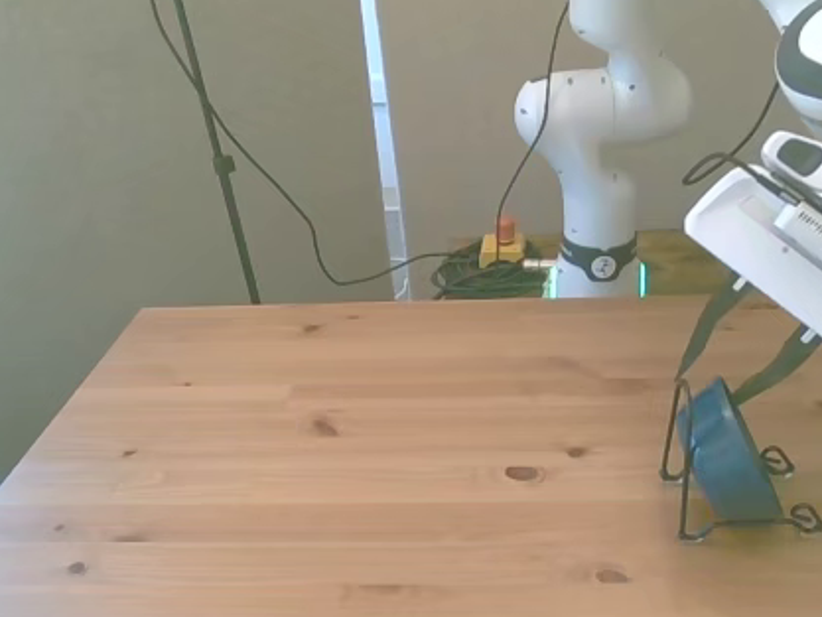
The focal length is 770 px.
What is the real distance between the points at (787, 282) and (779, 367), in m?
0.07
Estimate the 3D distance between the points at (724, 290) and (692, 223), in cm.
5.9
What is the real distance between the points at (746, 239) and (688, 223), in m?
0.05
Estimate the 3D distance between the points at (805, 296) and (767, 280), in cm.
3.0
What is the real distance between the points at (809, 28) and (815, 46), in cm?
1.7
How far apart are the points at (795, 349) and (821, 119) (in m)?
0.18
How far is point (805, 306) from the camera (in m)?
0.59
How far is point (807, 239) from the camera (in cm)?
58.5
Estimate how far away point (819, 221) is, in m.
0.57
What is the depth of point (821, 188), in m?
0.56
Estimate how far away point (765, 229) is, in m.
0.59
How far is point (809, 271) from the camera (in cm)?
58.5
